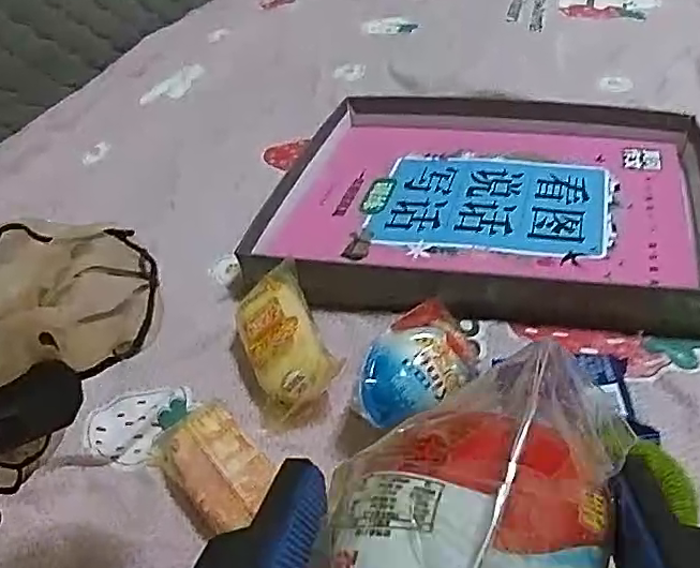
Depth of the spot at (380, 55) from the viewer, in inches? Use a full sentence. Measured from the camera, the spot at (380, 55) is 27.7 in away.
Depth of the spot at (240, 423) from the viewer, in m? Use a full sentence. In this image, the depth of the spot at (240, 423) is roughly 0.342 m.
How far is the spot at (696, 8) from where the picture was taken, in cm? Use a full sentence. From where the picture was taken, the spot at (696, 8) is about 76.7 cm away.
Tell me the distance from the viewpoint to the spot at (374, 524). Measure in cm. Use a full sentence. From the lens, the spot at (374, 524) is about 9.2 cm away.
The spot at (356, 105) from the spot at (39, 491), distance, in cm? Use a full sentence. The 3D distance between the spot at (356, 105) and the spot at (39, 491) comes to 41.5 cm.
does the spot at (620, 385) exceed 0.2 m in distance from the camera yes
